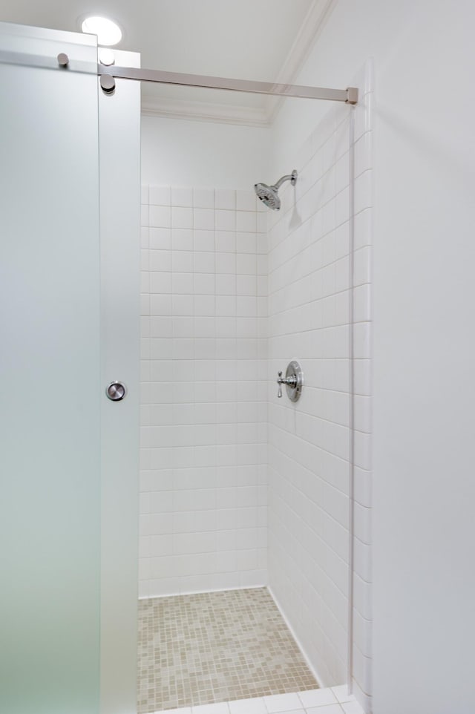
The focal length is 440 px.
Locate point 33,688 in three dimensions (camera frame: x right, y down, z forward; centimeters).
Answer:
(-53, 85, 114)

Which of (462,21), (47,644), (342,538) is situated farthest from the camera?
(342,538)

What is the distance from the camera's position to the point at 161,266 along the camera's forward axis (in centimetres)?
222

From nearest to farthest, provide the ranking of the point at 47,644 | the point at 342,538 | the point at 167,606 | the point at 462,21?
the point at 462,21
the point at 47,644
the point at 342,538
the point at 167,606

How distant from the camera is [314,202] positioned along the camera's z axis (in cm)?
170

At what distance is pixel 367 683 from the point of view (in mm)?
1246

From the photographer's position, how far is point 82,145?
1.19 meters

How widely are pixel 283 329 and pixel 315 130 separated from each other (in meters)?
0.84

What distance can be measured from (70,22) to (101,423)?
1.58m

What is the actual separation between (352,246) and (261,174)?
3.92 ft

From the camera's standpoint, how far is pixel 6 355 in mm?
1146

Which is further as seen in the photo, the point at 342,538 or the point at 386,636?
the point at 342,538

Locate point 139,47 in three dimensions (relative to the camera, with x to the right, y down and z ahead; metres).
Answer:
(-0.41, -1.31, 1.86)

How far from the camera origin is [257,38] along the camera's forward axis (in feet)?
5.90

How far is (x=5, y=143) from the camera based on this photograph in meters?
1.15

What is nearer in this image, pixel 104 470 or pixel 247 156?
pixel 104 470

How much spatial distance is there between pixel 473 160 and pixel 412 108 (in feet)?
0.99

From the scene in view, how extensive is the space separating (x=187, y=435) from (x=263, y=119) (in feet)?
5.55

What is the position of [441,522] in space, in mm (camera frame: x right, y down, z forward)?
(450, 363, 972)

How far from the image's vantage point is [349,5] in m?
1.40

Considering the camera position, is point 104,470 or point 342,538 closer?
point 104,470

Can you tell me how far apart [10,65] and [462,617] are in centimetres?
170

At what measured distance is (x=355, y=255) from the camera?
4.42ft
